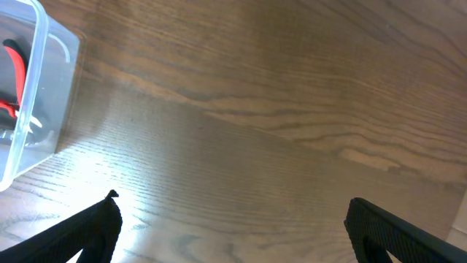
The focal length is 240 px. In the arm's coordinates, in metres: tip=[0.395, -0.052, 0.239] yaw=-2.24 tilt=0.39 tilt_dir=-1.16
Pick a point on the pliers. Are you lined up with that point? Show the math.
Pliers: pixel (12, 47)
Where the gripper would land: (199, 139)
Gap right in the image ≈ -0.218 m
Gap up in the image ≈ 0.114 m
Image right, in the arm's axes = (cos(yaw), sin(yaw)) = (cos(-2.24), sin(-2.24)) = (-0.620, -0.784)
Image up, in the arm's axes = (-sin(yaw), cos(yaw)) = (0.784, -0.620)
Move = gap right × image right + gap up × image up = -0.218 × (-0.620, -0.784) + 0.114 × (0.784, -0.620) = (0.225, 0.100) m
Target = tip + move = (0.395, -0.052) + (0.225, 0.100) = (0.620, 0.048) m
Length of the move = √(0.225² + 0.100²) = 0.246 m
Lined up (within 0.02 m)? 0.246 ≥ 0.02, so no
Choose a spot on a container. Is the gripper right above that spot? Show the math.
Container: pixel (39, 39)
Where the gripper would land: (199, 139)
Gap right in the image ≈ -0.145 m
Gap up in the image ≈ 0.104 m
Image right, in the arm's axes = (cos(yaw), sin(yaw)) = (cos(-2.24), sin(-2.24)) = (-0.620, -0.784)
Image up, in the arm's axes = (-sin(yaw), cos(yaw)) = (0.784, -0.620)
Move = gap right × image right + gap up × image up = -0.145 × (-0.620, -0.784) + 0.104 × (0.784, -0.620) = (0.171, 0.049) m
Target = tip + move = (0.395, -0.052) + (0.171, 0.049) = (0.566, -0.003) m
Length of the move = √(0.171² + 0.049²) = 0.178 m
Lined up (within 0.02 m)? 0.178 ≥ 0.02, so no
